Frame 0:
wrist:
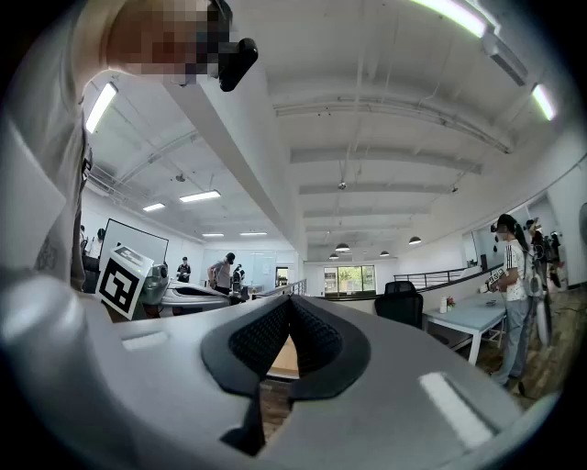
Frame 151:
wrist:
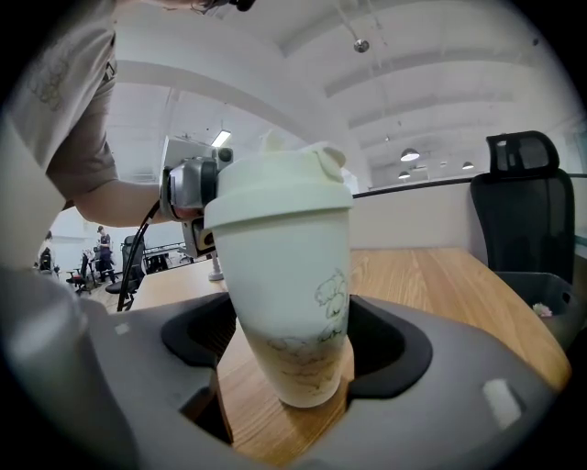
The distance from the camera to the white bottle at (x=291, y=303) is 0.05 meters.
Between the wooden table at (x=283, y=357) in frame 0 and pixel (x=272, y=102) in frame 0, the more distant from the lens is pixel (x=272, y=102) in frame 0.
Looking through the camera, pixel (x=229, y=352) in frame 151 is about 0.15 meters away.
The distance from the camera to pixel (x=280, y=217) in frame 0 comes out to 2.36 meters.
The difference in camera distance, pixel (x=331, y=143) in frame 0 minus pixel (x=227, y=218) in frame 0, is -3.68 meters.
